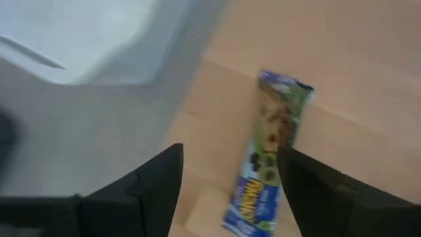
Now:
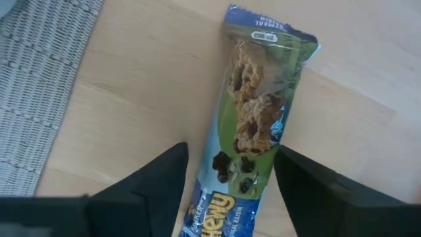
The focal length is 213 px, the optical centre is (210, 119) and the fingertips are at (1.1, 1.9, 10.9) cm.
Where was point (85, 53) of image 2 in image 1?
[186, 96]
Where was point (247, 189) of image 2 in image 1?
[271, 178]
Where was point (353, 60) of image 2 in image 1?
[346, 101]
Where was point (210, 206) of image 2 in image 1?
[245, 187]
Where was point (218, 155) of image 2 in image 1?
[252, 154]
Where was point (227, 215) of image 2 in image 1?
[258, 195]
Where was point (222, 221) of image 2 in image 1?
[255, 199]
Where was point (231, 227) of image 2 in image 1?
[260, 204]
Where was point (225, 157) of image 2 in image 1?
[256, 155]
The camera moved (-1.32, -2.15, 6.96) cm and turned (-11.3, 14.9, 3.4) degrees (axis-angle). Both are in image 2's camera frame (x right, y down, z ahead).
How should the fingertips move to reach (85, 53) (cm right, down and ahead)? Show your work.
In image 1: (186, 96)
Lens distortion: small
With the camera's turn undone = (186, 96) rotated by (11.3, -14.9, -3.4) degrees = (121, 52)
Parallax in x = 121 − 85 = 36 px
Pixels from centre = 121 − 210 = -89 px
Depth = (focal length × move right − pixels from centre × move ahead) / parallax = (213 × (-1.32) − (-89) × 6.96) / 36 = (-281.16 − (-619.44)) / 36 = 338.28 / 36 = 9.4 cm
Right of the camera = (x − centre x) × depth / focal length = (85 − 210) × 9.4 / 213 = -5.5 cm
Down from the camera = (y − centre y) × depth / focal length = (53 − 119) × 9.4 / 213 = -2.9 cm
Offset = (right, down, depth) − fingertips = (-5.5, -2.9, 9.4) − (1.1, 1.9, 10.9) = (-6.6, -4.8, -1.5) cm
Is that point where the fingertips would close? no
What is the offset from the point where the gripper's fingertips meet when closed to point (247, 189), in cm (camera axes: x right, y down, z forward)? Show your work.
In image 1: (271, 178)
Lens distortion: small
With the camera's turn undone = (271, 178) rotated by (11.3, -14.9, -3.4) degrees = (215, 131)
Parallax in y = 131 − 189 = -58 px
Pixels from centre = 131 − 119 = 12 px
Depth = (focal length × move down − pixels from centre × move ahead) / parallax = (213 × (-2.15) − 12 × 6.96) / (-58) = (-457.95 − 83.52) / (-58) = -541.47 / (-58) = 9.3 cm
Right of the camera = (x − centre x) × depth / focal length = (247 − 210) × 9.3 / 213 = 1.6 cm
Down from the camera = (y − centre y) × depth / focal length = (189 − 119) × 9.3 / 213 = 3.1 cm
Offset = (right, down, depth) − fingertips = (1.6, 3.1, 9.3) − (1.1, 1.9, 10.9) = (0.5, 1.2, -1.6) cm
Is that point where the fingertips would close? yes
